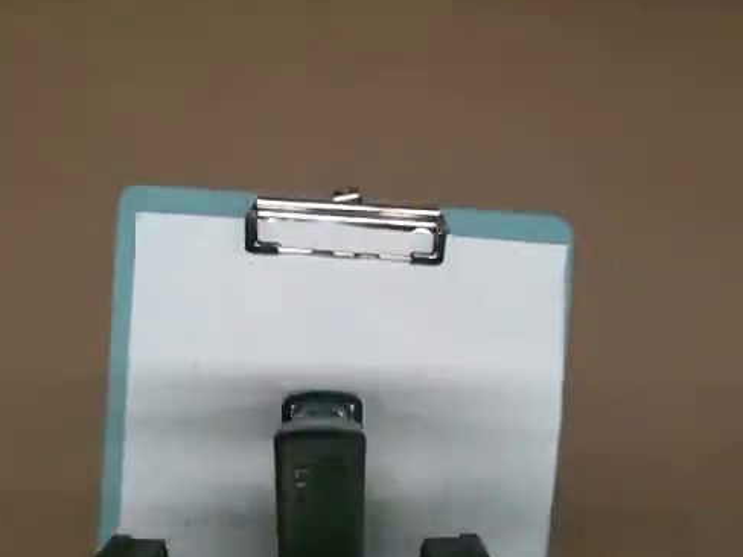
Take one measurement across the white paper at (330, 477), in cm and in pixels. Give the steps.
Physical size ≈ 21.0 cm
Edge pixels: (124, 466), (551, 490)
Size in the image = sqrt((551 - 124)^2 + (490 - 466)^2) = 428 px
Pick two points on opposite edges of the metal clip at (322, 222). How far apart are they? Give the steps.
Physical size ≈ 9.6 cm
Edge pixels: (245, 218), (447, 231)
Size in the image = sqrt((447 - 245)^2 + (231 - 218)^2) = 202 px
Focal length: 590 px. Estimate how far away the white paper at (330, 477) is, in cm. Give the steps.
Depth = focal length * physical size / size in the image = 590 * 21.0 / 428 = 28.9 cm
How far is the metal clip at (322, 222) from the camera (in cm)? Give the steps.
Depth = focal length * physical size / size in the image = 590 * 9.6 / 202 = 28.0 cm
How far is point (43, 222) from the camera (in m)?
0.284
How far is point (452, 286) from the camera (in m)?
0.287
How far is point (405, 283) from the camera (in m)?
0.287
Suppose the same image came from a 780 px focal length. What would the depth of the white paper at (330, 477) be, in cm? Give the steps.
Depth = focal length * physical size / size in the image = 780 * 21.0 / 428 = 38.3 cm
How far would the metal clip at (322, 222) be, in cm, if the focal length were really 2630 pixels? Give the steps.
Depth = focal length * physical size / size in the image = 2630 * 9.6 / 202 = 125.0 cm
